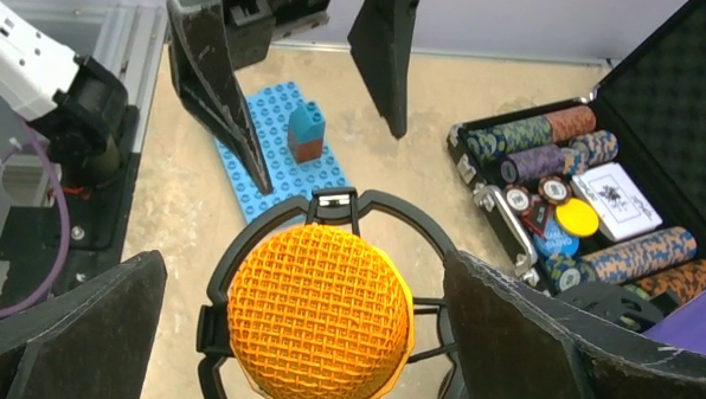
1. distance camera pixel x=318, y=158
616 mm
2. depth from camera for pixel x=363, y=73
323 mm
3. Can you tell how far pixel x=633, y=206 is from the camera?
639 mm
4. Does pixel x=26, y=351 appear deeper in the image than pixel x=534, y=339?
no
